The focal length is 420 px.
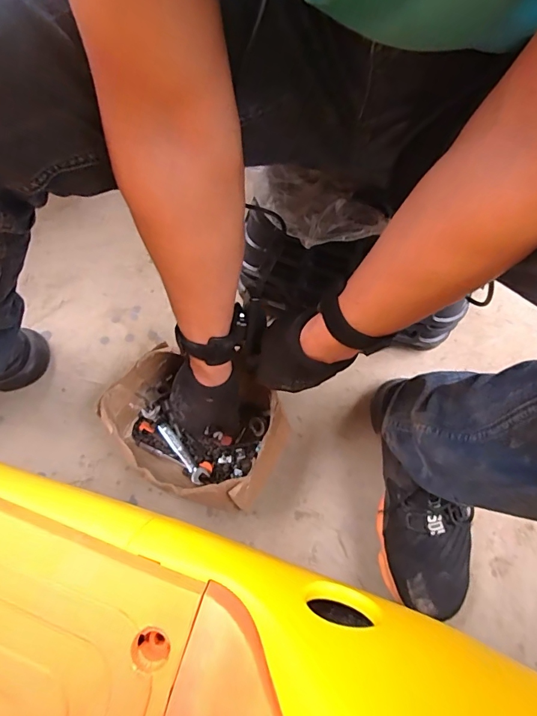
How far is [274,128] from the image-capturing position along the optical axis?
0.38 m

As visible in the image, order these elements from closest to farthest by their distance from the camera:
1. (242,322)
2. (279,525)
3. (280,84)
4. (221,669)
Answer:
(221,669)
(280,84)
(242,322)
(279,525)

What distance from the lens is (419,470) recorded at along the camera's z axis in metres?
0.41

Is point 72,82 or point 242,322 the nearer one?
point 72,82

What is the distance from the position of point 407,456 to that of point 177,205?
0.31 metres

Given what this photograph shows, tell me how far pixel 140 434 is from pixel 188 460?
80mm

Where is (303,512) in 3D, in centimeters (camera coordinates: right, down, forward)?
(4.4, 19.3, 52.6)

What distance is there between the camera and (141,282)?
25.74 inches

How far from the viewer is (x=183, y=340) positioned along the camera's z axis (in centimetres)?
41.3

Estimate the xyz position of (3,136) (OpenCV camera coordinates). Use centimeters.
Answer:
(-16.1, -13.5, 25.7)

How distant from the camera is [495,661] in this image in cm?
59.0

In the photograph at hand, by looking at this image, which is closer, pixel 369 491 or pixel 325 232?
pixel 325 232

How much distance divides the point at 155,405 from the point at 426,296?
40.7cm

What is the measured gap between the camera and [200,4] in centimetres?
22.0

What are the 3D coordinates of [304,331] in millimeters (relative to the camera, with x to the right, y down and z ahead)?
(31, -23, 369)

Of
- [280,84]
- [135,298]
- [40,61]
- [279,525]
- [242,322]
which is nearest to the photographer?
[40,61]

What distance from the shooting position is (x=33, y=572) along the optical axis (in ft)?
0.78

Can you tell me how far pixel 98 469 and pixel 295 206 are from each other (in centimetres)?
41.2

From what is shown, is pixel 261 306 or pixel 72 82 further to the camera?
pixel 261 306

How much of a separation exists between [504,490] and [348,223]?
0.30m

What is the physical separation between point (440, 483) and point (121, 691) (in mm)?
285

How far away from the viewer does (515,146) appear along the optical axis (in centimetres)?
19.5

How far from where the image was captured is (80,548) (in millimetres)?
244
